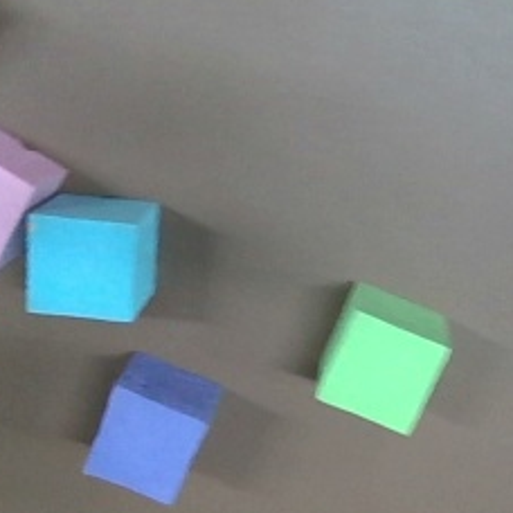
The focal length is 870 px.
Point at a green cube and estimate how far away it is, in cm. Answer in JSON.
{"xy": [385, 361], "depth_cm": 49.7}
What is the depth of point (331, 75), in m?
0.51
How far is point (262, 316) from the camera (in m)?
0.56
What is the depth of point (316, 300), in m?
0.55
